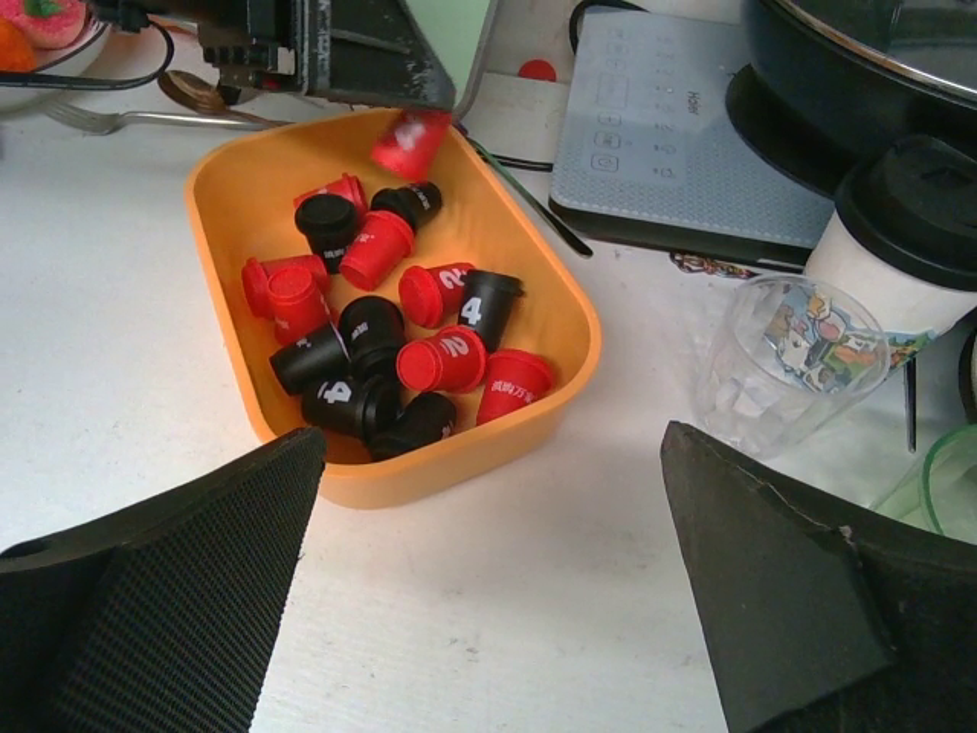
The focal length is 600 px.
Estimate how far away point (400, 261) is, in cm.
37.9
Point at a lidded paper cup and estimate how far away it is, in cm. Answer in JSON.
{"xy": [901, 245], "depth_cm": 25.7}
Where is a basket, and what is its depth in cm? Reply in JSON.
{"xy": [443, 474], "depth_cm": 26.6}
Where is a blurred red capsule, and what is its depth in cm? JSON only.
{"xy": [409, 145], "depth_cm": 30.2}
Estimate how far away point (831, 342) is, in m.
0.298
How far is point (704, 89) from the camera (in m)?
0.439
